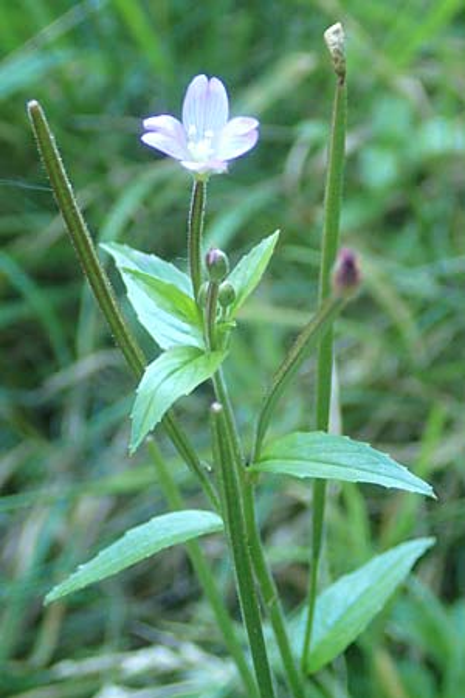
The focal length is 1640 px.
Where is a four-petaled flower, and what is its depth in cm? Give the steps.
Location: (203, 129)
Opposite edges: (143, 135), (258, 126)
Apparent size = sqrt((258 - 143)**2 + (135 - 126)**2) = 115 px
Real size ~ 1.1 cm
Distance = focal length * real size / apparent size = 1640 * 1.1 / 115 = 15.7 cm
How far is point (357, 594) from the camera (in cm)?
18.8
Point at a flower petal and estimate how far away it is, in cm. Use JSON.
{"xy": [205, 107], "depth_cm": 16.3}
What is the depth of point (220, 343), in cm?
16.0
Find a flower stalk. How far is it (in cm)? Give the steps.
Location: (326, 289)
Opposite edges: (303, 666), (340, 28)
Apparent size = sqrt((340 - 303)**2 + (666 - 28)**2) = 639 px
Real size ~ 6.3 cm
Distance = focal length * real size / apparent size = 1640 * 6.3 / 639 = 16.2 cm
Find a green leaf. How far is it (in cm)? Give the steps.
Location: (337, 461)
Opposite edges: (265, 449), (430, 486)
Apparent size = sqrt((430 - 265)**2 + (486 - 449)**2) = 169 px
Real size ~ 1.6 cm
Distance = focal length * real size / apparent size = 1640 * 1.6 / 169 = 15.5 cm
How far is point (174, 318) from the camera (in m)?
0.167
